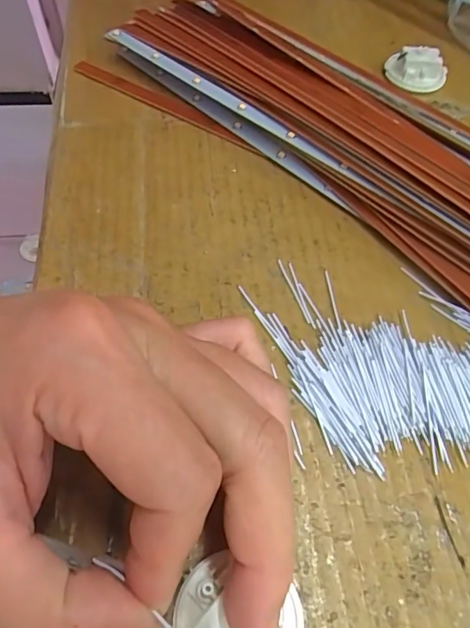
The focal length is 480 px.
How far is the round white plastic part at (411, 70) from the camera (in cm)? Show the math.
Endpoints: (383, 69), (447, 69)
Real size ≈ 4.0 cm
Size in the image = 447 − 383 = 64 px
Depth = focal length × real size ÷ size in the image = 480 × 4.0 ÷ 64 = 30.0 cm
